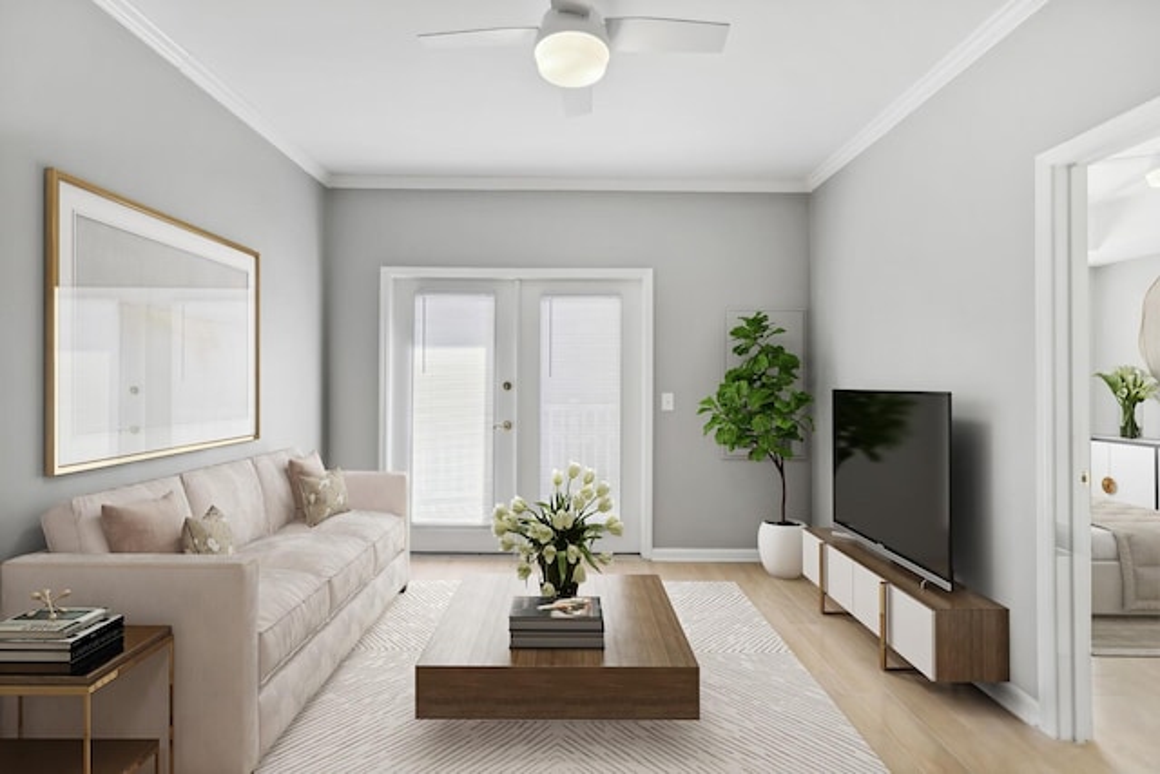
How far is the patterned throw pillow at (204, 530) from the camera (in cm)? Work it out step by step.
Edge pixels: (182, 532), (232, 533)
Physical size ≈ 18.6 cm
Apparent size = √((232 − 182)² + (533 − 532)²) = 50 px
Focal length ≈ 730 px
Distance from the camera = focal length × physical size ÷ apparent size = 730 × 18.6 ÷ 50 = 271.6 cm
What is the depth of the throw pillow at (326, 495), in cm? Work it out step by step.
Edge pixels: (314, 474), (314, 526)
Physical size ≈ 28.0 cm
Apparent size = 526 − 474 = 52 px
Distance from the camera = focal length × physical size ÷ apparent size = 730 × 28.0 ÷ 52 = 393.1 cm
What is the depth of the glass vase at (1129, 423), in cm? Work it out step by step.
Edge pixels: (1130, 404), (1130, 439)
Physical size ≈ 26.7 cm
Apparent size = 439 − 404 = 35 px
Distance from the camera = focal length × physical size ÷ apparent size = 730 × 26.7 ÷ 35 = 556.9 cm
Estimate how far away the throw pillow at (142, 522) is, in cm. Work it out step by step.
Edge pixels: (100, 521), (184, 521)
Physical size ≈ 29.5 cm
Apparent size = 184 − 100 = 84 px
Distance from the camera = focal length × physical size ÷ apparent size = 730 × 29.5 ÷ 84 = 256.4 cm
